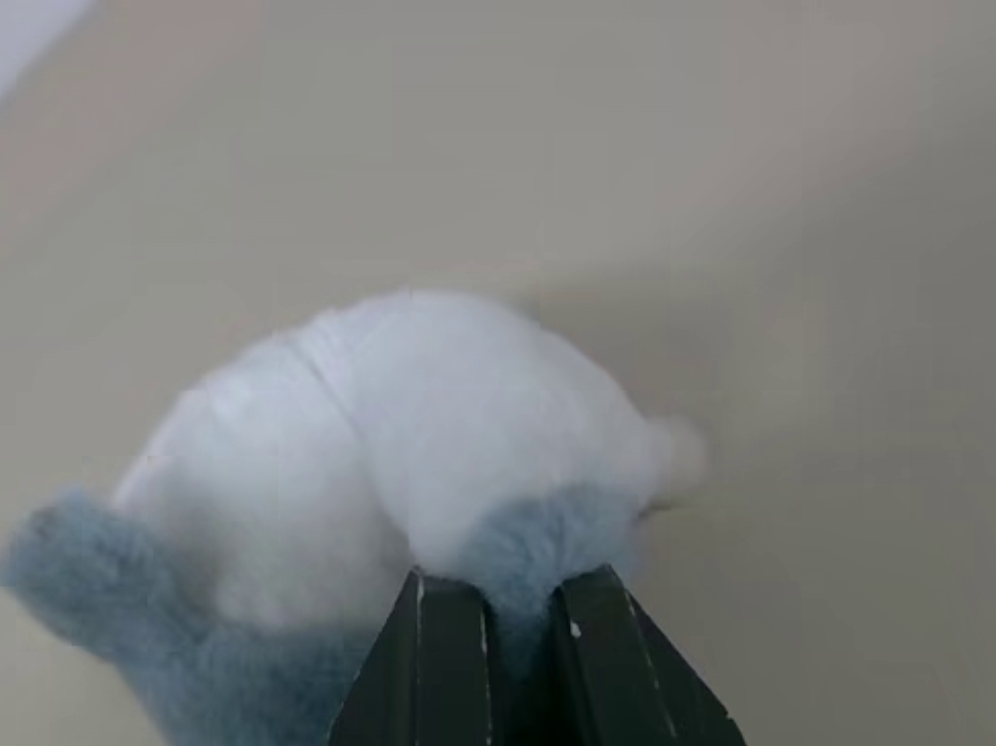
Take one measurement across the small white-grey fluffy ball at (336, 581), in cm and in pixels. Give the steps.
Physical size ~ 7.0 cm
Endpoints: (170, 744), (575, 348)
Size in the image = sqrt((575 - 170)**2 + (744 - 348)**2) = 566 px
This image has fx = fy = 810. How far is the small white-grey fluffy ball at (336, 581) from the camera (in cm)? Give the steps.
Depth = focal length * physical size / size in the image = 810 * 7.0 / 566 = 10.0 cm
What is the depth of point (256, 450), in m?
0.104
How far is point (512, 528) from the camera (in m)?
0.081
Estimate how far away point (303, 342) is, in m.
0.110
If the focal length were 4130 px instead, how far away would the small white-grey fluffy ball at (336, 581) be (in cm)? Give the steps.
Depth = focal length * physical size / size in the image = 4130 * 7.0 / 566 = 51.1 cm
